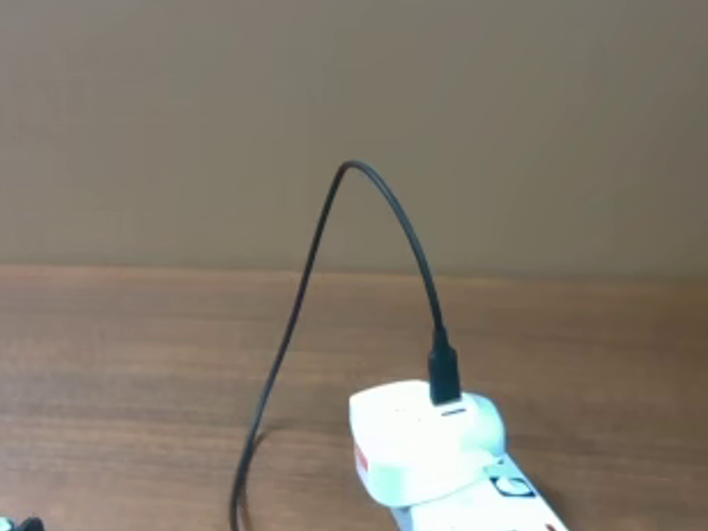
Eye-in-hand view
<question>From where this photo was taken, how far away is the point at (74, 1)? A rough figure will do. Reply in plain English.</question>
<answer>The distance between the lens and the point at (74, 1) is 61 centimeters.</answer>
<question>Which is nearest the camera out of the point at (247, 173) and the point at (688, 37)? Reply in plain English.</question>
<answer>Of the point at (247, 173) and the point at (688, 37), the shallower in depth is the point at (688, 37).</answer>
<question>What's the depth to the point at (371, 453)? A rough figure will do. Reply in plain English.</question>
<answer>The point at (371, 453) lies at roughly 34 centimeters from the camera.</answer>
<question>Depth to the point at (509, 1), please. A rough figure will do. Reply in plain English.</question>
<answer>The estimated depth of the point at (509, 1) from the camera is 55 centimeters.</answer>
